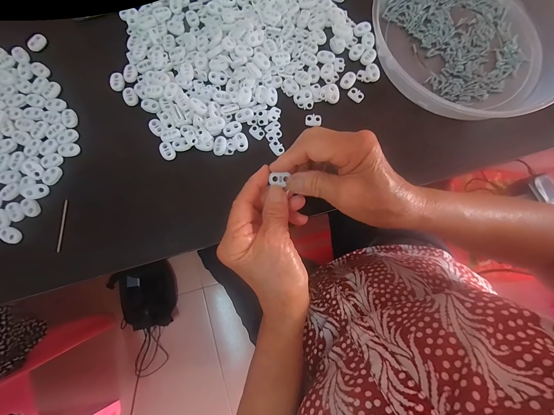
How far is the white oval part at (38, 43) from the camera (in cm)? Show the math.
Edge pixels: (29, 49), (44, 36)
True span ≈ 2.5 cm
Span in pixels = √((44 - 29)² + (49 - 36)²) = 20 px
Focal length ≈ 250 px
Distance from the camera = focal length · true span / span in pixels = 250 · 2.5 / 20 = 31.2 cm
